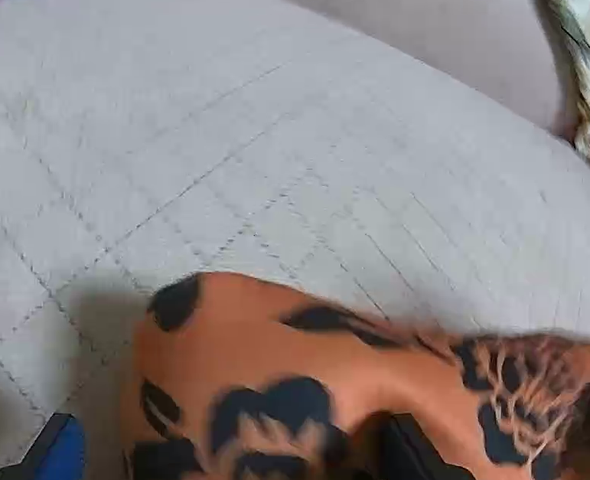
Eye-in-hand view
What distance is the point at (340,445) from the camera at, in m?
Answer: 0.107 m
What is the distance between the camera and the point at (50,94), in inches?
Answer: 8.1 in
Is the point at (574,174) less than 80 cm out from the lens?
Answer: yep
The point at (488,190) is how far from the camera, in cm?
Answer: 38.7 cm
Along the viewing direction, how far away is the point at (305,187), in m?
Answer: 0.260 m
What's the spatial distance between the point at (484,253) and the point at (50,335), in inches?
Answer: 11.5 in
